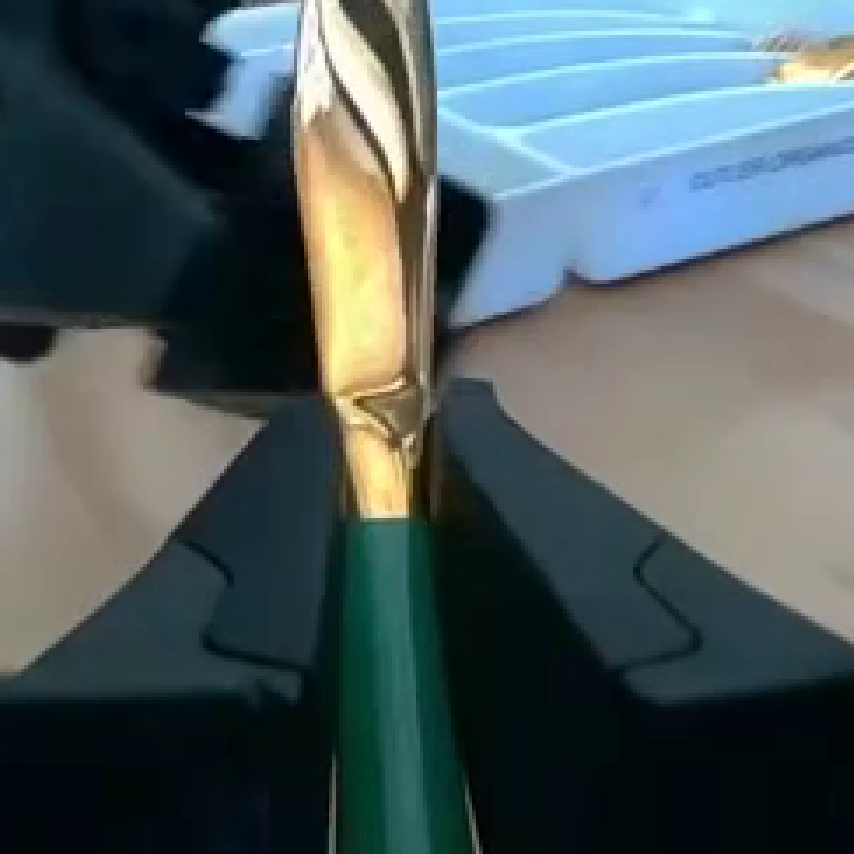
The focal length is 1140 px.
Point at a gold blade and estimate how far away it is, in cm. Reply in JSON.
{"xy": [365, 113], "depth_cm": 11.4}
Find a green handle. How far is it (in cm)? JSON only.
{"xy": [404, 820], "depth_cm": 7.9}
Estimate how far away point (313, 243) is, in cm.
11.1
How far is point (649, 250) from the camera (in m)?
0.378
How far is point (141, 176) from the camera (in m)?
0.131
